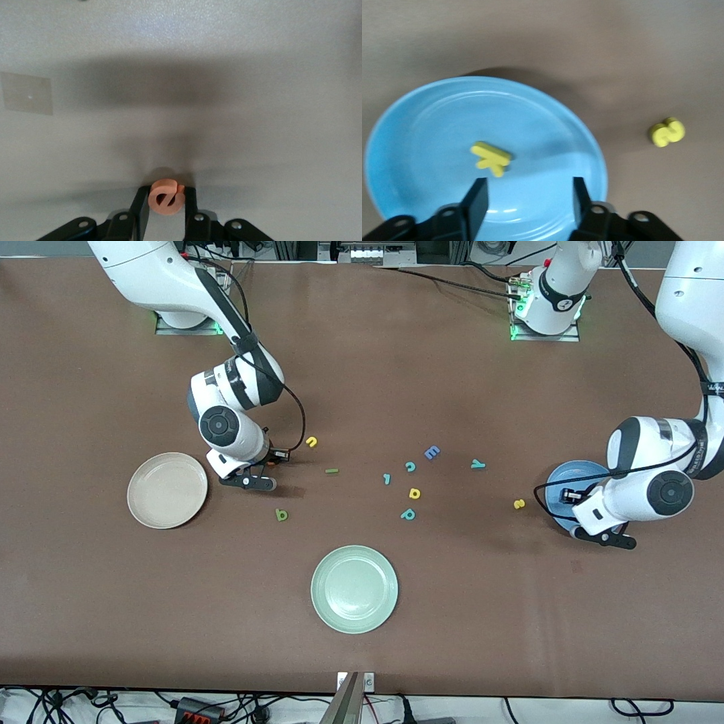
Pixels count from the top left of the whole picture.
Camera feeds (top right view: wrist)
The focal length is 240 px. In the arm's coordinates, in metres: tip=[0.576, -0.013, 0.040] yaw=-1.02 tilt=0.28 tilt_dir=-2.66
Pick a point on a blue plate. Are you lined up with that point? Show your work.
Blue plate: at (410, 133)
Where the gripper would land: (534, 154)
Offset right in the image ~ -0.101 m
Offset up in the image ~ 0.025 m
Image right, in the arm's axes = (cos(yaw), sin(yaw)) = (cos(-1.02), sin(-1.02)) = (0.523, -0.852)
Image up, in the arm's axes = (-sin(yaw), cos(yaw)) = (0.852, 0.523)
Move = offset right * image right + offset up * image up = -0.101 * (0.523, -0.852) + 0.025 * (0.852, 0.523) = (-0.032, 0.099) m
New position = tip + move = (0.576, -0.013) + (-0.032, 0.099) = (0.544, 0.086) m
Length of the move = sqrt((-0.032)**2 + 0.099**2) = 0.104 m
Lined up (within 0.02 m)? 0.104 >= 0.02, so no
